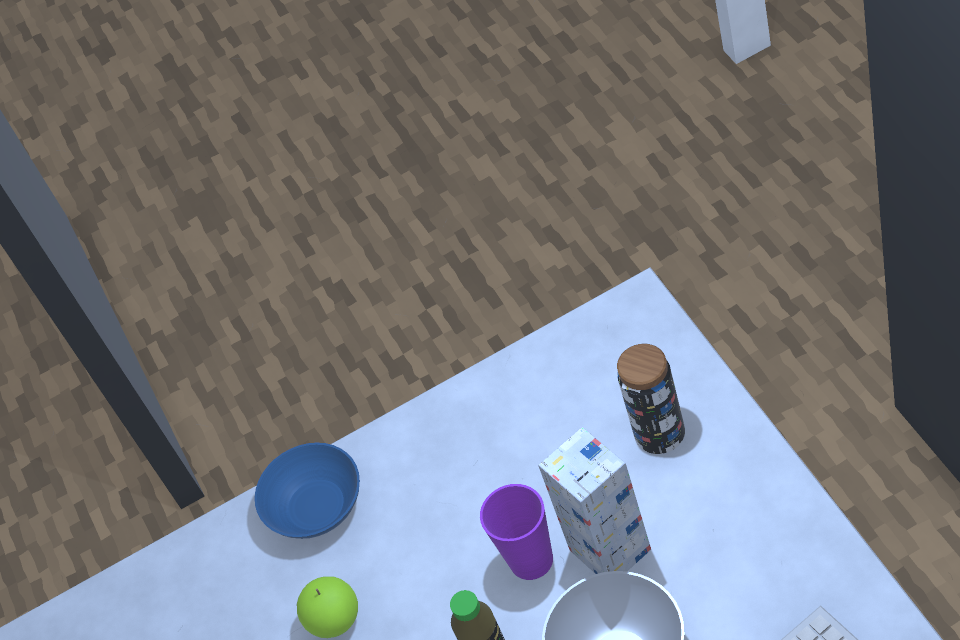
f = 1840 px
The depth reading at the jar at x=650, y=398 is 2.05 meters.
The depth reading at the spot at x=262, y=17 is 3.72 meters.
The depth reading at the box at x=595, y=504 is 1.94 meters.
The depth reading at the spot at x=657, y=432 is 2.11 meters.
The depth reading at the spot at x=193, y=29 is 3.75 meters.
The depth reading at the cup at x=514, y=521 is 2.09 meters.
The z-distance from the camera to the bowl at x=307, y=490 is 2.23 meters.
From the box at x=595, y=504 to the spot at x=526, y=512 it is 0.15 meters.
